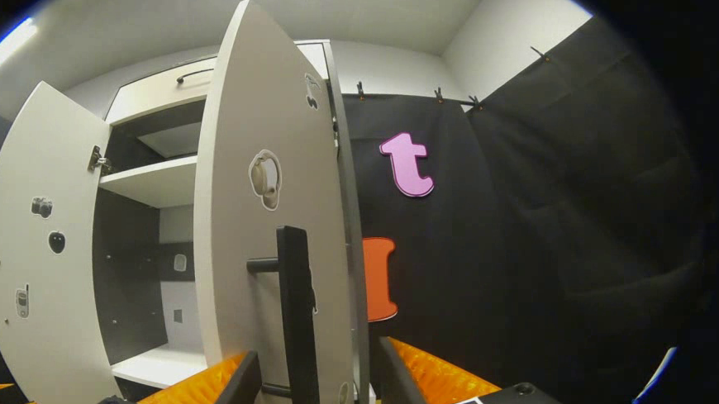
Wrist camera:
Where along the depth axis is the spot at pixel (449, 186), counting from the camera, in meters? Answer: 0.988 meters
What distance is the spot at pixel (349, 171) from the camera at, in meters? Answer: 0.387 meters
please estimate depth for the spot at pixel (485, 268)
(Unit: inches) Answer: 35.0 inches
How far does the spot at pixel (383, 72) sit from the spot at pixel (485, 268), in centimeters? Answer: 133.6 centimeters
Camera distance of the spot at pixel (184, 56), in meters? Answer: 1.316 meters
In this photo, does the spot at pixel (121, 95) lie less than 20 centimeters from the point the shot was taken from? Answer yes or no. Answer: no
